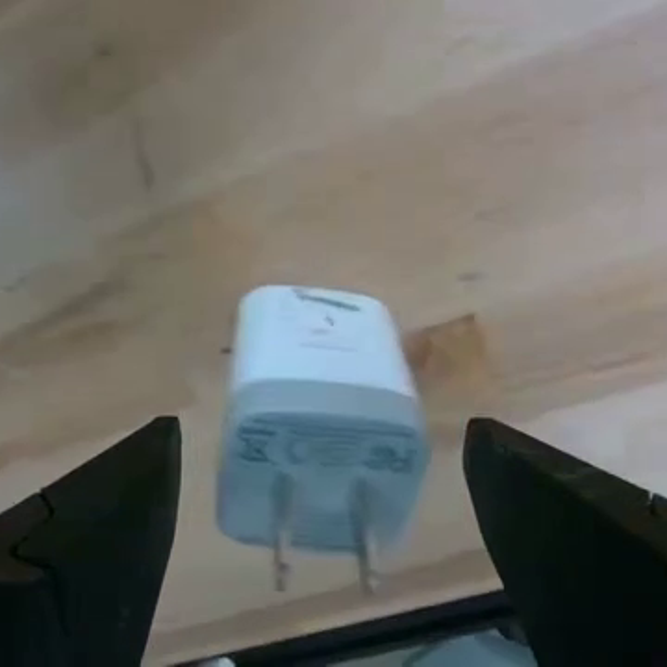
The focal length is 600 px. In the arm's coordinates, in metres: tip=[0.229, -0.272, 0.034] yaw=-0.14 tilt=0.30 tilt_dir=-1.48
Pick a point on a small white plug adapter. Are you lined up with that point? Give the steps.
Small white plug adapter: pixel (319, 417)
Going straight down, the gripper lands at: (327, 443)
Offset right in the picture ≈ -0.004 m
Offset up in the picture ≈ 0.018 m
Picture right, in the arm's axes = (cos(yaw), sin(yaw)) = (cos(-0.14), sin(-0.14)) = (0.990, -0.140)
Picture up, in the arm's axes = (-sin(yaw), cos(yaw)) = (0.140, 0.990)
Move = offset right × picture right + offset up × picture up = -0.004 × (0.990, -0.140) + 0.018 × (0.140, 0.990) = (-0.001, 0.018) m
Goal = tip + move = (0.229, -0.272) + (-0.001, 0.018) = (0.228, -0.254) m
Length of the move = √((-0.001)² + 0.018²) = 0.018 m
Lined up (within 0.02 m)? 0.018 < 0.02, so yes
